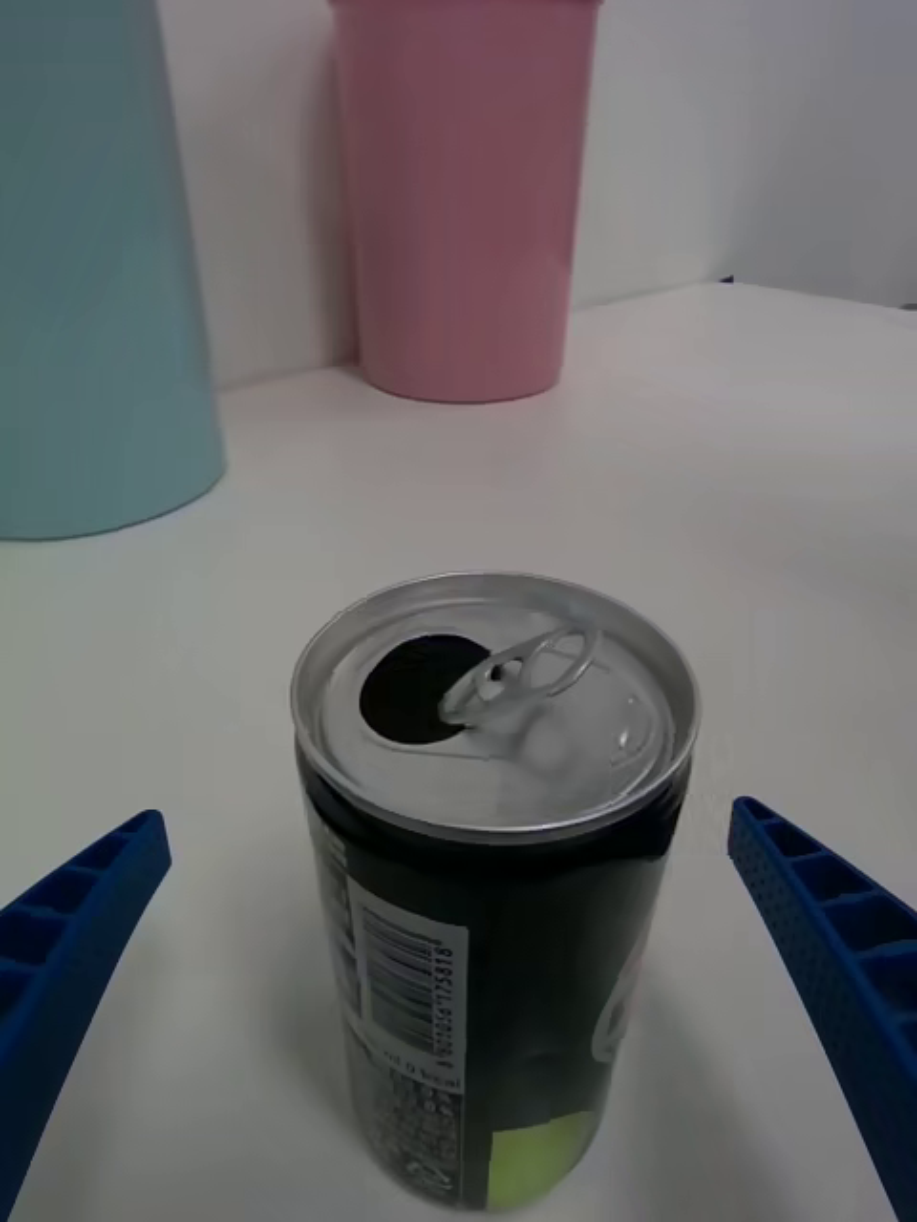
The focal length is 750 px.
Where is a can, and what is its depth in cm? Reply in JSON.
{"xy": [491, 816], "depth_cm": 8.2}
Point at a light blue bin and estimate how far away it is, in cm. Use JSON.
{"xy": [104, 346], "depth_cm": 31.8}
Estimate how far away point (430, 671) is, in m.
0.104
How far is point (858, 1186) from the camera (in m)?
0.136
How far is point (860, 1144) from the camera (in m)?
0.142
